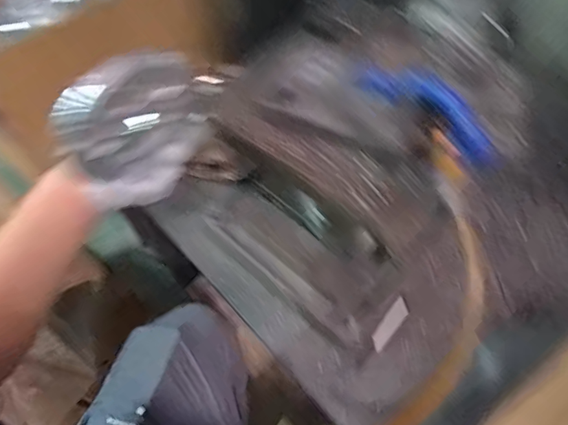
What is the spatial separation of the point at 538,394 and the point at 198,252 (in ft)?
1.62

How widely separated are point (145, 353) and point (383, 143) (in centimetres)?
42.0

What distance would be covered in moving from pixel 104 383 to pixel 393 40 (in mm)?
544

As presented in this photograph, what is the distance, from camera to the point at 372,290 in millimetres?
659

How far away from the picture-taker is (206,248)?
741mm

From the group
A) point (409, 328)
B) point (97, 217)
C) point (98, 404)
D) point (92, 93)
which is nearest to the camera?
point (92, 93)

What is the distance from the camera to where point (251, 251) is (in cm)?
74.3

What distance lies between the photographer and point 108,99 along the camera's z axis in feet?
1.18

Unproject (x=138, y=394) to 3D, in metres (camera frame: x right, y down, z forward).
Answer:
(-0.182, 0.227, 0.579)

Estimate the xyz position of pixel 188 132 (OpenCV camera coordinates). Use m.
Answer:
(-0.095, -0.080, 0.463)

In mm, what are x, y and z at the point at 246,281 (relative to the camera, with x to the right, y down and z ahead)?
(-60, 110, 739)

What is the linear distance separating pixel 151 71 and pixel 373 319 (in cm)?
47.6

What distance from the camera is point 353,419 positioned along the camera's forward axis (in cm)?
63.1

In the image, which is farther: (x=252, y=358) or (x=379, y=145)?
(x=252, y=358)

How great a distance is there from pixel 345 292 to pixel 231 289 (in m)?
0.18

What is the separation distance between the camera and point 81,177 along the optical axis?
429 mm

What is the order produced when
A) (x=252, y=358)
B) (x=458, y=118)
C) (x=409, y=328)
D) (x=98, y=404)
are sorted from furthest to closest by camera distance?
(x=252, y=358)
(x=409, y=328)
(x=98, y=404)
(x=458, y=118)

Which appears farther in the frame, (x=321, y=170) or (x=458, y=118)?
(x=321, y=170)

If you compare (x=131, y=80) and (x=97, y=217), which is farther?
(x=97, y=217)

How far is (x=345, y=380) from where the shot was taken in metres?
0.66

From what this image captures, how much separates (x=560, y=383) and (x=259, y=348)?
2.158 ft

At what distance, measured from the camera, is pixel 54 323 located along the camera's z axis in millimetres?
606

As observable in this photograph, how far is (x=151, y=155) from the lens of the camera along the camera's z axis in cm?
45.6
